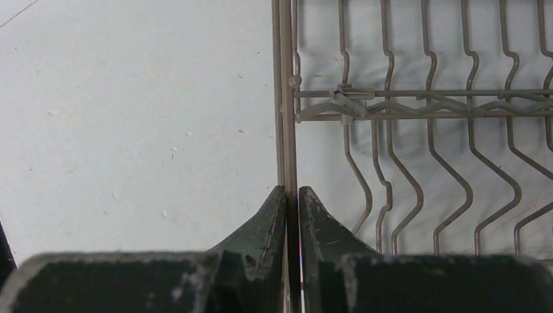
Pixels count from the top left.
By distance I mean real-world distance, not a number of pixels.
dist the spot at (280, 18) to the spot at (369, 249) - 18.9 cm
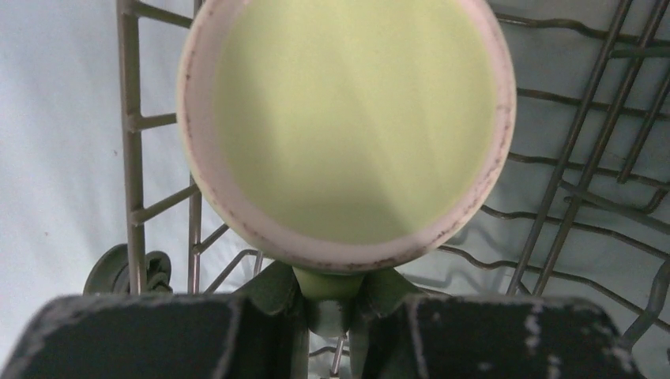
dist the spot at (531, 181) to the spot at (239, 216) - 15.6 cm
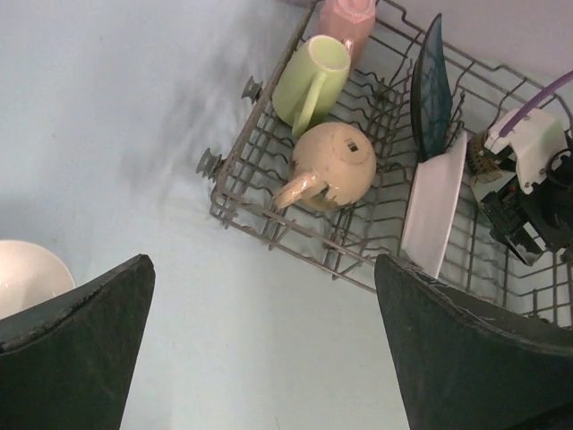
dist the spot at (206, 256) to the spot at (129, 249) - 8.4 cm
